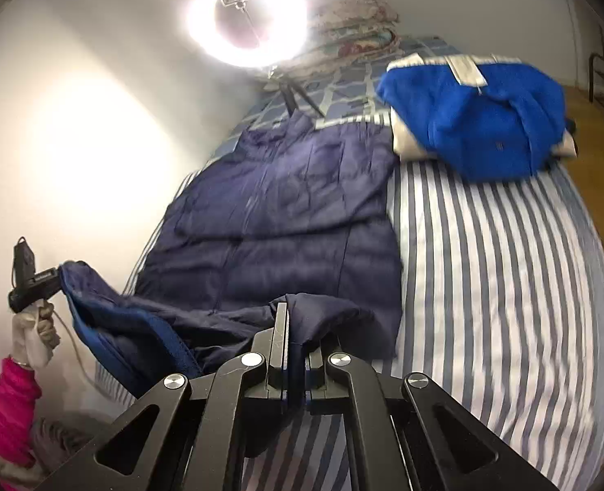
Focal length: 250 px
The spot at pixel 458,224 is further than the spot at pixel 436,306 by how much? (in cm)
Around 3.8 centimetres deeper.

Relative to the camera, is the spot at pixel 364,272 farther off than the spot at pixel 390,175? (yes/no)
no

Give me the depth of the spot at pixel 428,207. (in cm)
29.5 centimetres or so.

In three-dimensional space, how far apart are the spot at pixel 390,175 and the spot at pixel 458,224? (in cm)
13.2 centimetres

Which is closest to the camera between the spot at pixel 299,213 and the spot at pixel 131,67?
The spot at pixel 299,213 is in front.

The spot at pixel 436,306 to the spot at pixel 364,272, how far? (in cm)
About 8.8 centimetres.

